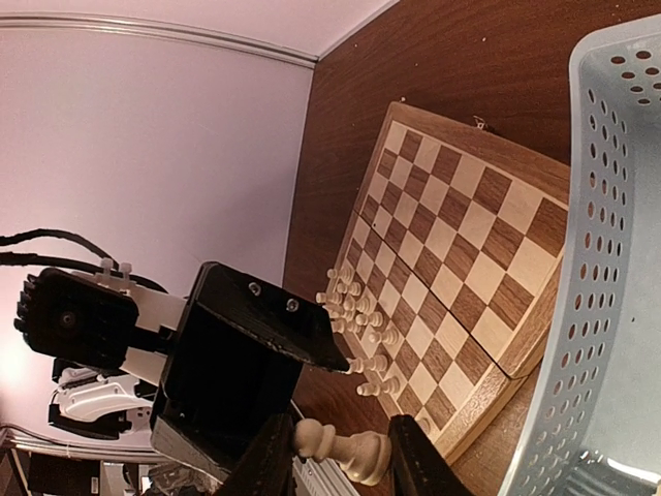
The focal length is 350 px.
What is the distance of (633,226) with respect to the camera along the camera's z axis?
0.162 m

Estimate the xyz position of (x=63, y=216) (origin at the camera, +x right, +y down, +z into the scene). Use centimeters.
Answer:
(-56.8, -6.0, 57.9)

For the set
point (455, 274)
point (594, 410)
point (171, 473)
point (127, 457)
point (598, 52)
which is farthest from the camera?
point (171, 473)

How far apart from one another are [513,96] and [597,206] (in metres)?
0.161

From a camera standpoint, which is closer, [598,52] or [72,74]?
[598,52]

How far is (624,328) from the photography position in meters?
0.161

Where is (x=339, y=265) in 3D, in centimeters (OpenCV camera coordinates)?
(0.5, 2.6, 46.6)

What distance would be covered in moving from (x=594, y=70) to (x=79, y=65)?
85.4cm

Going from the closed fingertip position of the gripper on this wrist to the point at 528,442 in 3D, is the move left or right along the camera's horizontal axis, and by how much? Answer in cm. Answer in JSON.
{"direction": "right", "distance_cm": 9.3}

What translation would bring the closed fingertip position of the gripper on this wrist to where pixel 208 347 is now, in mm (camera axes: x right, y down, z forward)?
(-62, -6, 63)

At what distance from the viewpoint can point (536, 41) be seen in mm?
230

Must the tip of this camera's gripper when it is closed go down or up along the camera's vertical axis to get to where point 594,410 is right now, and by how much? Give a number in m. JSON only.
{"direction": "down", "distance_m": 0.049}

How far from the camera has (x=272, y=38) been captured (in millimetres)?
675

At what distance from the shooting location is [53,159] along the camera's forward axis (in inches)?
21.76

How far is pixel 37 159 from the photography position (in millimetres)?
535

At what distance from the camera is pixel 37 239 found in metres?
0.557

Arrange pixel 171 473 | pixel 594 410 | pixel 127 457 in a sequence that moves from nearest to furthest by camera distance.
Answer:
pixel 594 410 → pixel 127 457 → pixel 171 473

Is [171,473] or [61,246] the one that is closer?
[61,246]

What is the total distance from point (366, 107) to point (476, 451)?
0.458 metres

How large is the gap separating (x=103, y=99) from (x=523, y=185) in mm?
768

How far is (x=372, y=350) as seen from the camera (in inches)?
14.85

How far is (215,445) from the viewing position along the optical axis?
4.96 inches

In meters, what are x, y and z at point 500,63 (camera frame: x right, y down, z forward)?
(0.152, -0.167, 0.269)

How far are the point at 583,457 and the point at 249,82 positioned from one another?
0.840m

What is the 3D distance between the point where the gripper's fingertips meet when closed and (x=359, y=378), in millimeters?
366

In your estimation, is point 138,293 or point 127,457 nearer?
point 138,293

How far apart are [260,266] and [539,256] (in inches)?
25.92
